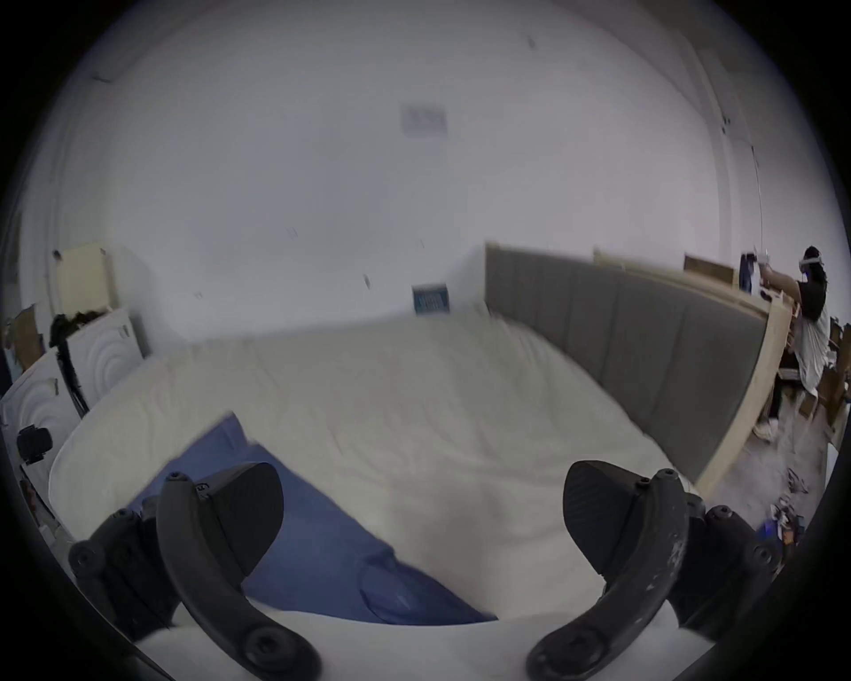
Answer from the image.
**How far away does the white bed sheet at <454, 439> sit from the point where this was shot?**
47.4 cm

